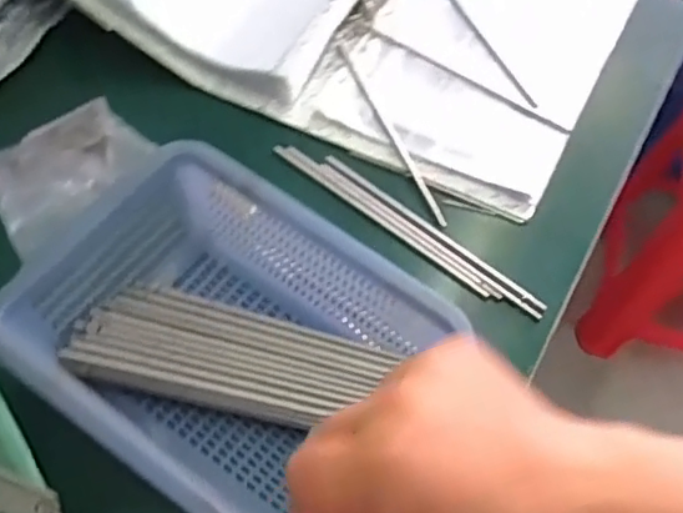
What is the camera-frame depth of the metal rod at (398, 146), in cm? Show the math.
Edges: (338, 43), (445, 227)
Real span across the view ~ 20.8 cm
Apparent span = sqrt((445 - 338)**2 + (227 - 43)**2) = 213 px
Focal length ~ 730 px
Depth = focal length * real span / apparent span = 730 * 20.8 / 213 = 71.3 cm
